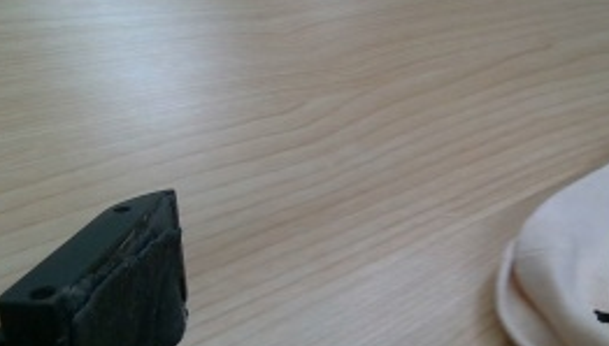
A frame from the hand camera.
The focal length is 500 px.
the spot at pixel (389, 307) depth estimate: 14.1 centimetres
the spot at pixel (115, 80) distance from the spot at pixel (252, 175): 6.9 centimetres
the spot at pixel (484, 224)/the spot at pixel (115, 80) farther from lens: the spot at pixel (115, 80)
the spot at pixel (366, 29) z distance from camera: 25.6 centimetres
